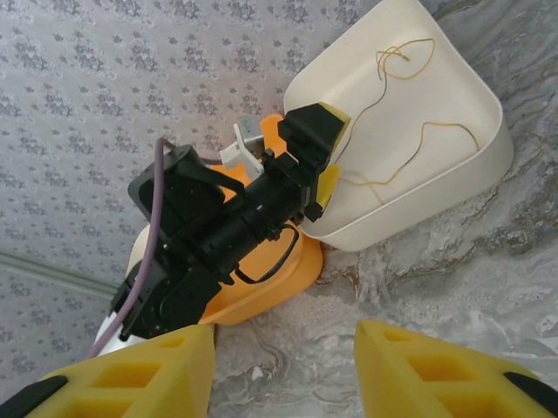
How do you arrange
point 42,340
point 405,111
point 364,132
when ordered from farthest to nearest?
point 42,340 > point 364,132 > point 405,111

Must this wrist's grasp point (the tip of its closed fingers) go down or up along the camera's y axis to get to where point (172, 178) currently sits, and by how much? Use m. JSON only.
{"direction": "up", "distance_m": 0.061}

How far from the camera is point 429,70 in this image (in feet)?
1.629

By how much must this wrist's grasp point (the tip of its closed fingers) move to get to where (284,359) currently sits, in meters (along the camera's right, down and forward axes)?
(0.005, 0.168, 0.366)

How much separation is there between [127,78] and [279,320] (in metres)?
0.480

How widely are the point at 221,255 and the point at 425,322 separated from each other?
0.223 m

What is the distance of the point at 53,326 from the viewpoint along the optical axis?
33.83 inches

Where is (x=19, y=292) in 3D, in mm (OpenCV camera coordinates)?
(-655, 208, 847)

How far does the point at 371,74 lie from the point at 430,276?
0.376 meters

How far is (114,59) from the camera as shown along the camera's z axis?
0.564 m

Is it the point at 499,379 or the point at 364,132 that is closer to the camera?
the point at 499,379

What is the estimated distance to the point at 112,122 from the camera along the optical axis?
64.5cm

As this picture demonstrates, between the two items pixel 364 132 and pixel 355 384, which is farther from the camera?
pixel 364 132

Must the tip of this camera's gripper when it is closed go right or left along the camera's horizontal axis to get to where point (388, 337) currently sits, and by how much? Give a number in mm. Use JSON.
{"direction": "right", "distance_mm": 25}

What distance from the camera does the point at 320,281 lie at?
47.6cm

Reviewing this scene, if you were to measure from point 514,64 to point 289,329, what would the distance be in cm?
44.7

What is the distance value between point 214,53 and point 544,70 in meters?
0.468

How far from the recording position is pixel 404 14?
20.50 inches

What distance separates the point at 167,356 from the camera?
0.237ft

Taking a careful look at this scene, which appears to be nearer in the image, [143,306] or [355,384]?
[143,306]

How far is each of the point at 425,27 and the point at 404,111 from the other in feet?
0.436

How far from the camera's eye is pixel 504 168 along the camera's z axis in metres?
0.345

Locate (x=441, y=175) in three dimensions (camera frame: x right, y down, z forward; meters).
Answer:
(0.156, -0.033, 0.327)

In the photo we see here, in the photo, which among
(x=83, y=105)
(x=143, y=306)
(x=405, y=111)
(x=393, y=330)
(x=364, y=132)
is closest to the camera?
(x=393, y=330)

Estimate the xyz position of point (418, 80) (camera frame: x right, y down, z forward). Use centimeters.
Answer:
(20.5, -19.2, 50.4)

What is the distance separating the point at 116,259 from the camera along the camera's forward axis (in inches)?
36.94

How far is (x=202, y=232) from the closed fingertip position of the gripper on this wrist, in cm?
23.3
